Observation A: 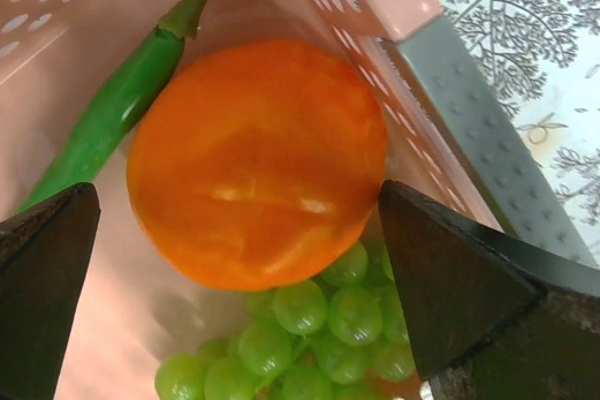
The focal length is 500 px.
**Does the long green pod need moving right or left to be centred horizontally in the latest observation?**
right

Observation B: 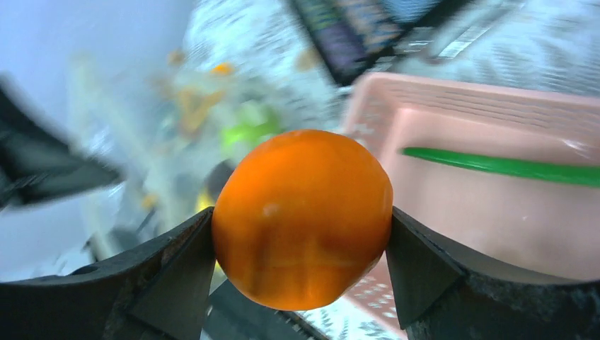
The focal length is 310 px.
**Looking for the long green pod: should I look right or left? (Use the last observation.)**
right

